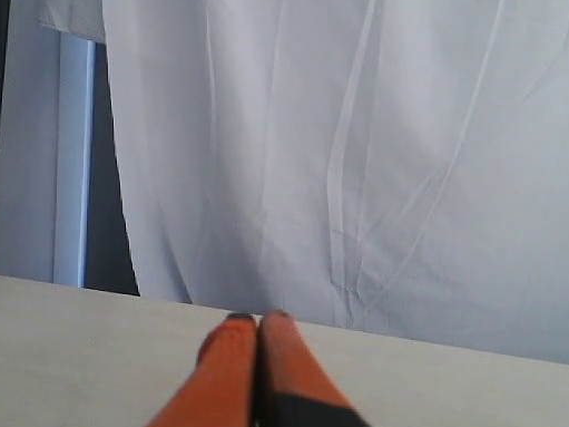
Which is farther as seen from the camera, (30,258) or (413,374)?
(30,258)

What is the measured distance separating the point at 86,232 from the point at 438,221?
0.646m

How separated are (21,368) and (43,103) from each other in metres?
0.539

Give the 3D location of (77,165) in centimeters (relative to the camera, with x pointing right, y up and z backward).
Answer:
(-38.2, 8.8, -99.4)

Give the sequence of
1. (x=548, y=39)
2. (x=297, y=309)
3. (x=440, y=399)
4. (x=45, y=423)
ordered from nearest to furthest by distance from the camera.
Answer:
(x=45, y=423), (x=440, y=399), (x=548, y=39), (x=297, y=309)

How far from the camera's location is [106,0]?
753 millimetres

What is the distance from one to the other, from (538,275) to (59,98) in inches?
33.03

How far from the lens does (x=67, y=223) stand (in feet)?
3.369

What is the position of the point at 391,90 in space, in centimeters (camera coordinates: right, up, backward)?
(14.9, 17.2, -77.7)

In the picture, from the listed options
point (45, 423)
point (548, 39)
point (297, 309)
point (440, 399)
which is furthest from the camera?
point (297, 309)

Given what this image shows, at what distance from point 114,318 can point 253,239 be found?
0.835 ft

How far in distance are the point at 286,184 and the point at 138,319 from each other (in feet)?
0.957

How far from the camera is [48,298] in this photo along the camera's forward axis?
0.691 m

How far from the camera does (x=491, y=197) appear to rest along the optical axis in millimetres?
811

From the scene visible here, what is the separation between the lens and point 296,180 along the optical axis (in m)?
0.815

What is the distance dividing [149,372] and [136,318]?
120mm

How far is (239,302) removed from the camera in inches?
34.95

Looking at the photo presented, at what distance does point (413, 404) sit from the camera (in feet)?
1.931

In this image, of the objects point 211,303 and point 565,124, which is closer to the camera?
point 565,124

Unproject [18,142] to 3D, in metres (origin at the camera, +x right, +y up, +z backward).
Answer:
(-0.449, 0.120, -0.905)

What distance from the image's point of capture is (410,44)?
0.760 metres

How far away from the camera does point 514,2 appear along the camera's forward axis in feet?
2.426

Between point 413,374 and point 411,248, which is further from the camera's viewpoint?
point 411,248
